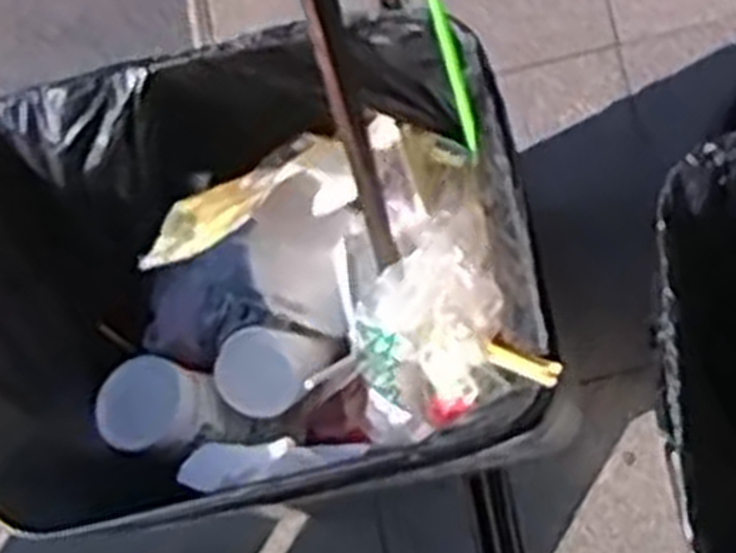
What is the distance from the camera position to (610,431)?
97.8 centimetres

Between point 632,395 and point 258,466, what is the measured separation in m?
0.39

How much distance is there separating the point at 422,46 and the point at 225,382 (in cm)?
27.4

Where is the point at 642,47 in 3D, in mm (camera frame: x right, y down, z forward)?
(259, -216, 1045)

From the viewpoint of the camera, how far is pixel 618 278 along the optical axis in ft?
3.27

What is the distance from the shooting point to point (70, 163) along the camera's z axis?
710mm

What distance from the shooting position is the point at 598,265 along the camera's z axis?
1.00 m

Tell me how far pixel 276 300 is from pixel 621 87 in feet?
1.43

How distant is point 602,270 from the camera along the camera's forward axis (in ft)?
3.28

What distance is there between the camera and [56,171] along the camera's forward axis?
28.08 inches

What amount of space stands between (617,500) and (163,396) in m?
0.41

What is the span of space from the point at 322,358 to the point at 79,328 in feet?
0.49

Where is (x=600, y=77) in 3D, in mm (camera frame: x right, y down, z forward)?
(219, -187, 1053)

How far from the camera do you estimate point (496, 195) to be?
641mm

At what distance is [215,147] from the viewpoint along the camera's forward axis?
2.692 ft

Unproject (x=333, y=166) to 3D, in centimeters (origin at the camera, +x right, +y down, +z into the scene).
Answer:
(-1.4, -6.2, 65.9)

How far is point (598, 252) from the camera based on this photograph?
1005 mm
